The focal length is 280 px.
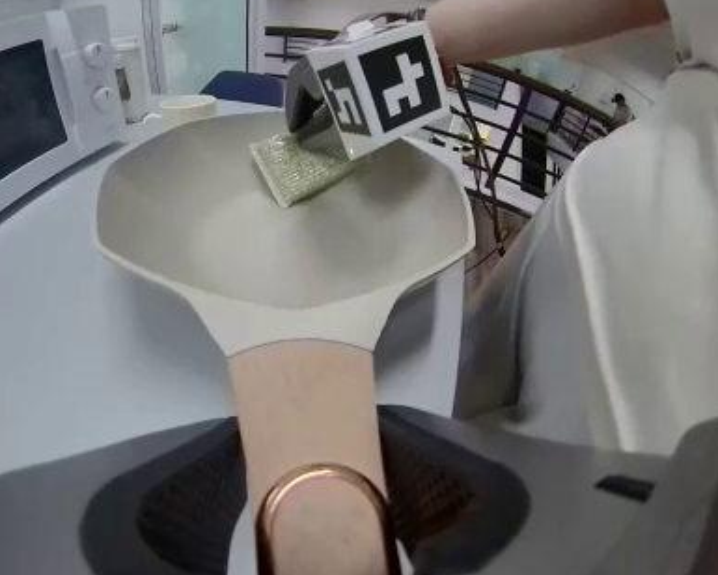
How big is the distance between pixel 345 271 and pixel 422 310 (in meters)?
0.078

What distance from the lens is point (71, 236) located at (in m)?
0.211

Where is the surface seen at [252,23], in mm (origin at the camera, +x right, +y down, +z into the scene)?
(-641, -1843, 1388)

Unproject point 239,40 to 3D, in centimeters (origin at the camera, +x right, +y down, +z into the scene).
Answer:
(-74.0, -172.4, 141.6)

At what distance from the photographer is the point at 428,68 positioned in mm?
158

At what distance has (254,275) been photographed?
0.789ft

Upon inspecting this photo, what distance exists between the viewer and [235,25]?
4.324 feet

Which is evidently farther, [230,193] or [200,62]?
[200,62]

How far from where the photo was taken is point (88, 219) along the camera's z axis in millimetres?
234

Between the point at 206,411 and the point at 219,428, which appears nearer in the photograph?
the point at 219,428

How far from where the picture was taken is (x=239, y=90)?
0.652 metres

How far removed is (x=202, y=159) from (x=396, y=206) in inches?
8.69

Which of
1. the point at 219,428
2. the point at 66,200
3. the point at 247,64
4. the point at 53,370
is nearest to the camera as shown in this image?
the point at 219,428

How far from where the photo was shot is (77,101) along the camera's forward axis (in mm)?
238

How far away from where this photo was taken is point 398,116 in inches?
6.64

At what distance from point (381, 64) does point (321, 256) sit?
173mm

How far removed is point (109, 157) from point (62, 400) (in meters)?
0.429
